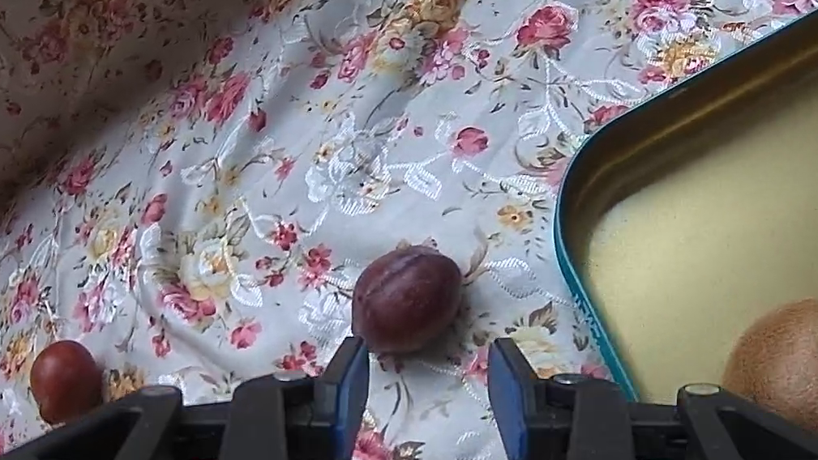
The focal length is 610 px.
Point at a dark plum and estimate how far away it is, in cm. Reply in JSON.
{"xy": [405, 299], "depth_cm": 18.8}
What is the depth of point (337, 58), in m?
0.274
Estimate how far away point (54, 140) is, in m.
0.324
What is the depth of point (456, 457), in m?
0.188
